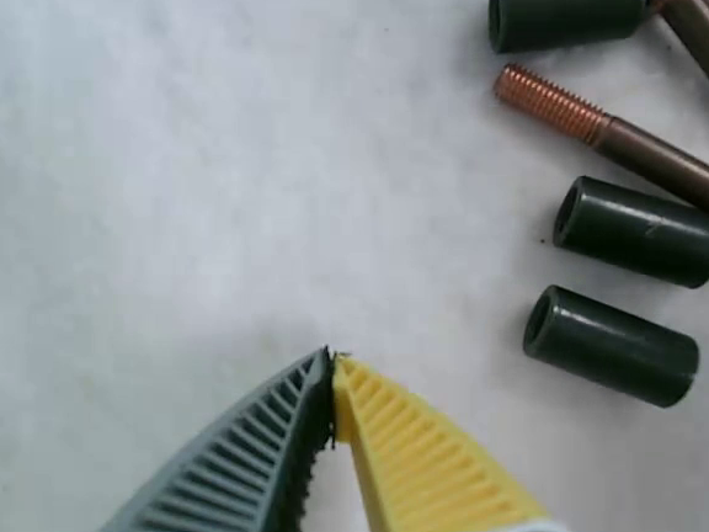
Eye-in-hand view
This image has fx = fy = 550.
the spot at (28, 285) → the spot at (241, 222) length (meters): 0.06
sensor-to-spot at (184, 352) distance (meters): 0.14
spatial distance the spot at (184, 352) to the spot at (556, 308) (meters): 0.09
